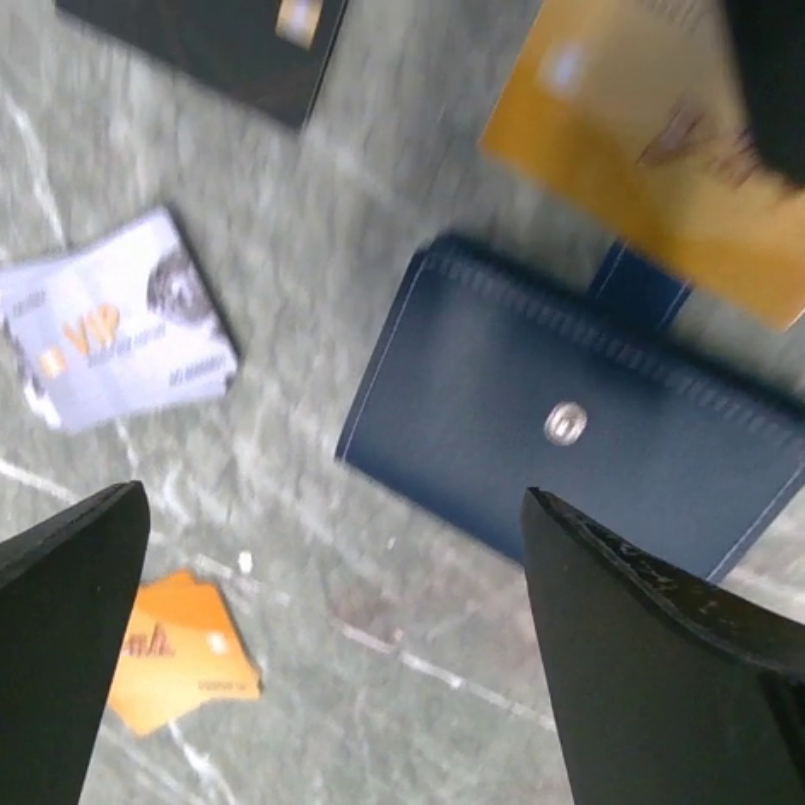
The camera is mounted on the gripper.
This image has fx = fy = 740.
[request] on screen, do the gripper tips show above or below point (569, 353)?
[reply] Below
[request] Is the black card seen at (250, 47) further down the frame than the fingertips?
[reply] No
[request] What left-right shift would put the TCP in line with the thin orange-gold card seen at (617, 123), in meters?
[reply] Right 0.063 m
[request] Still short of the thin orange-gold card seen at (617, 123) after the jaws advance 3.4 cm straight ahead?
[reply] Yes
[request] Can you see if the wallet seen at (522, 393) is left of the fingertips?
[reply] No
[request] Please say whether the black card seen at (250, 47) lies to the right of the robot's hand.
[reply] No
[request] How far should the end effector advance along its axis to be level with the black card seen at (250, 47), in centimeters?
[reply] Approx. 11.7 cm
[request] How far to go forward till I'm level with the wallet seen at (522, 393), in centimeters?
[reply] Approx. 4.2 cm
